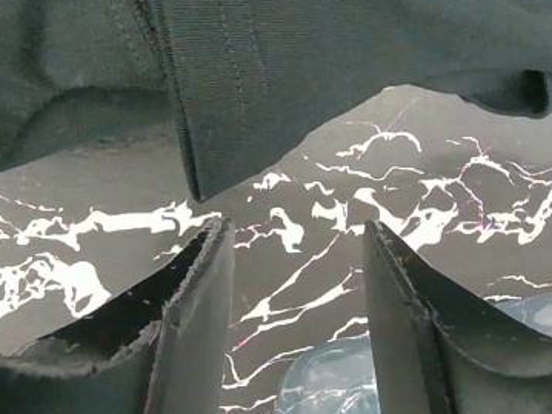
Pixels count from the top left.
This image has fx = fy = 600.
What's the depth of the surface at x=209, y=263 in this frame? It's about 11.7 cm away.
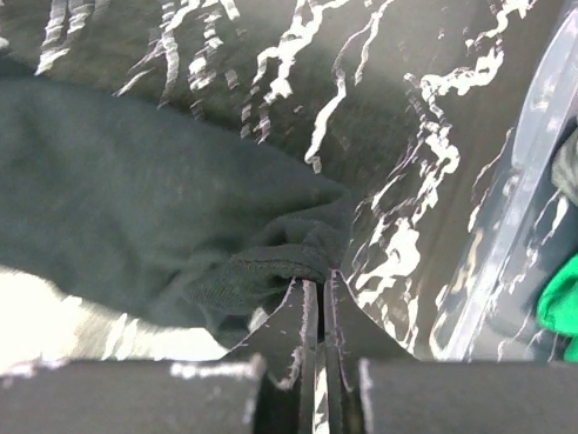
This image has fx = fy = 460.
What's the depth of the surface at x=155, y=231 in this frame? It's about 28.5 cm away.
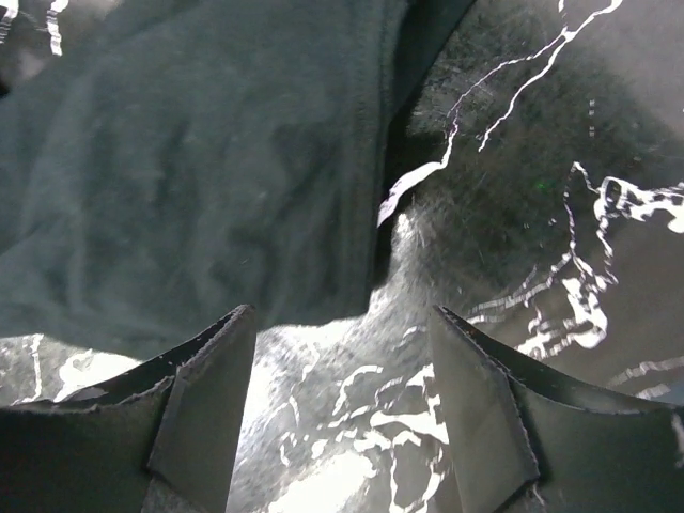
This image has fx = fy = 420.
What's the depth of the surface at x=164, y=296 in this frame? It's about 17.5 cm away.
